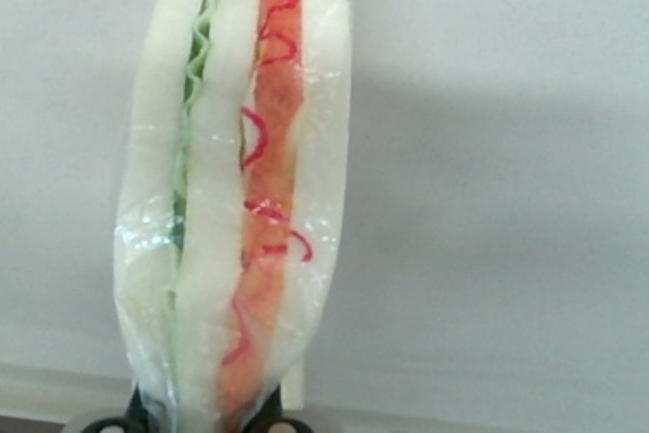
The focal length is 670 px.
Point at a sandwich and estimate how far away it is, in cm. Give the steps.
Location: (237, 226)
Endpoints: (115, 232), (337, 257)
Size in the image = √((337 − 115)² + (257 − 232)²) = 223 px
Actual size ≈ 4.2 cm
Depth = focal length × actual size ÷ size in the image = 670 × 4.2 ÷ 223 = 12.6 cm
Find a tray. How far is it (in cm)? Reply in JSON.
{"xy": [571, 91], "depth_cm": 24.4}
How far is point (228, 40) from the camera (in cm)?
13.3
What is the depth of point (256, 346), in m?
0.121
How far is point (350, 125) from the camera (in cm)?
25.1
